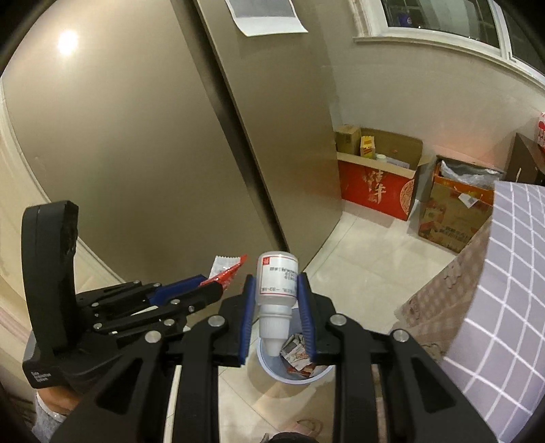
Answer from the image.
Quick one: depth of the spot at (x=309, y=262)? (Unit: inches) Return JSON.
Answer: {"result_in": 38.6}
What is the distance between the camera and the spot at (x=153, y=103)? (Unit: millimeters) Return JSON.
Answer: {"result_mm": 293}
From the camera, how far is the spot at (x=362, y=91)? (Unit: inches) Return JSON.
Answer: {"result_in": 33.3}
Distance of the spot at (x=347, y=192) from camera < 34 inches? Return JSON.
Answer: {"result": false}
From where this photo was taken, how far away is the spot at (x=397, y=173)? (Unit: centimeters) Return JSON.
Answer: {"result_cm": 79.6}
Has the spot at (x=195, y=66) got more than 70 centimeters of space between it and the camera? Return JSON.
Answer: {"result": false}
